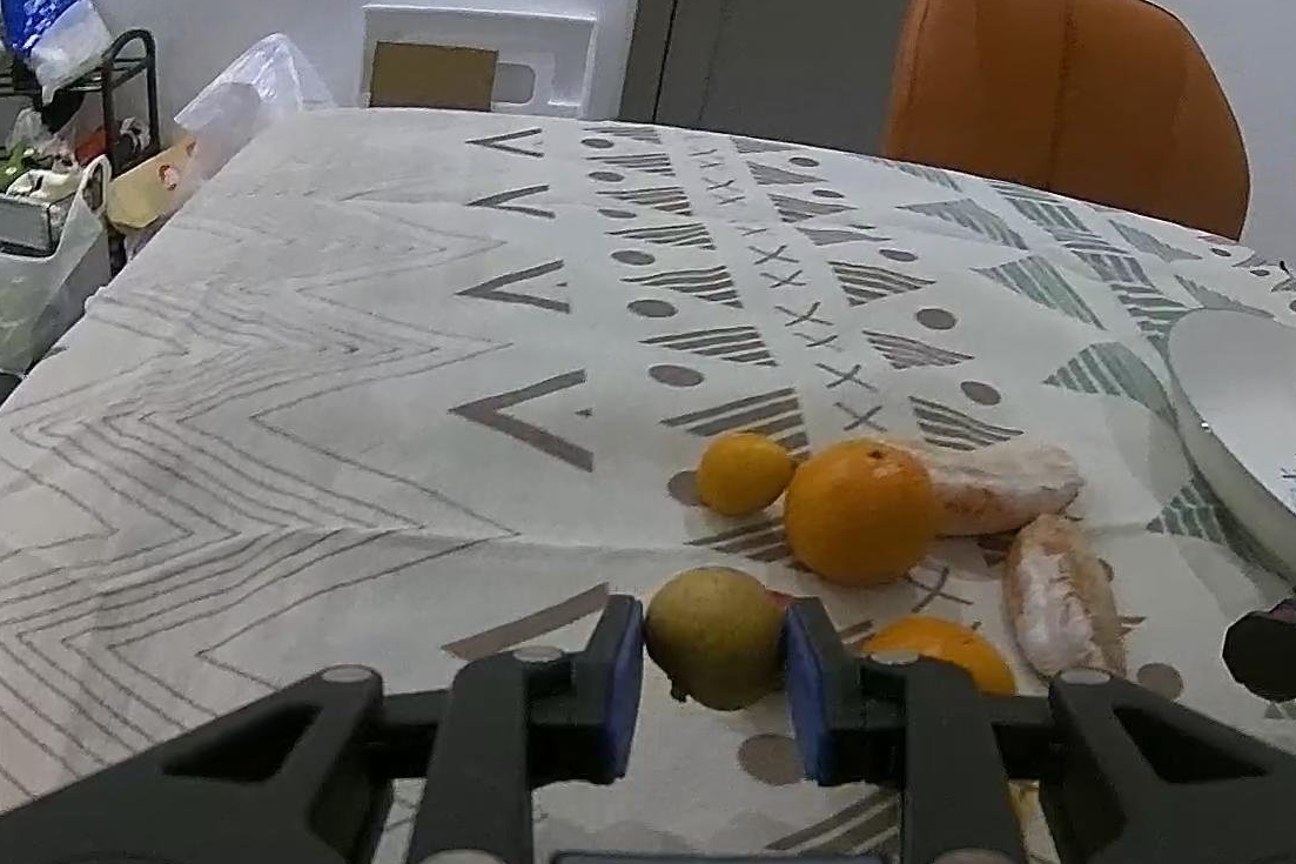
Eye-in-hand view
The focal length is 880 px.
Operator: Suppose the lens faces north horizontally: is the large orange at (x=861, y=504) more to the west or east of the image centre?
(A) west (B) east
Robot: B
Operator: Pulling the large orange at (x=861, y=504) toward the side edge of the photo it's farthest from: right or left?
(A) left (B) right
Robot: A
